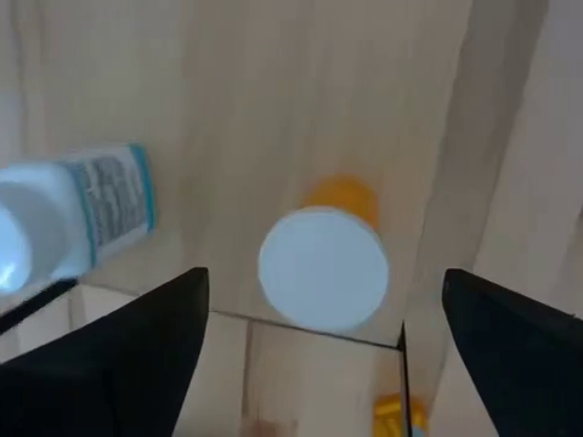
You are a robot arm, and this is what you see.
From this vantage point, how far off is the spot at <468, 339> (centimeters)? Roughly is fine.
9cm
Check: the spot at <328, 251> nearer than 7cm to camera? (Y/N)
N
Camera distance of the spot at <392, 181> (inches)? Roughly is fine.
8in
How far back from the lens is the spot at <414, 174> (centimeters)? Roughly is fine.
19cm
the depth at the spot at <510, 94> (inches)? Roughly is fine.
8in
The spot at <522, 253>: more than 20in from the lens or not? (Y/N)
N
